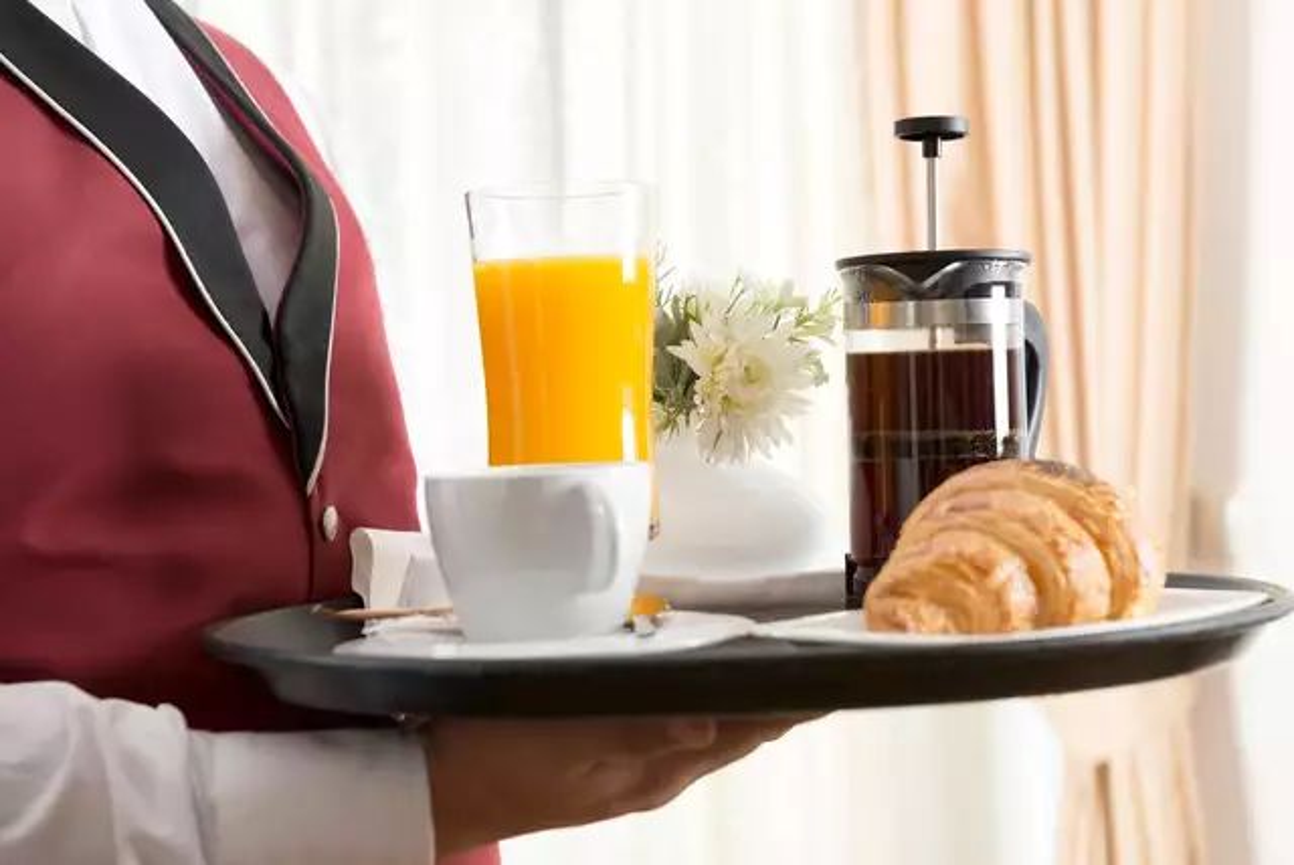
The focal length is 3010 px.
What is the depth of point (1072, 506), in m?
1.298
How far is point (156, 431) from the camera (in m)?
1.370
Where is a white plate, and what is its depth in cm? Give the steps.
Position in the image: (860, 633)
Edges: (755, 633), (1264, 597)
Size in pixels = √((1264 − 755)² + (633 − 597)²) = 510 px
Physical size ≈ 21.9 cm
Depth = focal length × physical size / size in pixels = 3010 × 21.9 / 510 = 129.3 cm
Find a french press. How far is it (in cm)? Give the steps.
Position in the image: (933, 368)
Edges: (860, 603), (965, 122)
Size in pixels = √((965 − 860)² + (603 − 122)²) = 492 px
Physical size ≈ 23.8 cm
Depth = focal length × physical size / size in pixels = 3010 × 23.8 / 492 = 145.6 cm
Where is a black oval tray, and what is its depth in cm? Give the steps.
Position in the image: (724, 671)
Edges: (223, 655), (1290, 607)
Size in pixels = √((1290 − 223)² + (655 − 607)²) = 1068 px
Physical size ≈ 40.6 cm
Depth = focal length × physical size / size in pixels = 3010 × 40.6 / 1068 = 114.4 cm
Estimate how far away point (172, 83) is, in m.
1.503
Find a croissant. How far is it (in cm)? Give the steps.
Position in the image: (1015, 554)
Edges: (878, 574), (1149, 544)
Size in pixels = √((1149 − 878)² + (574 − 544)²) = 273 px
Physical size ≈ 11.5 cm
Depth = focal length × physical size / size in pixels = 3010 × 11.5 / 273 = 126.8 cm
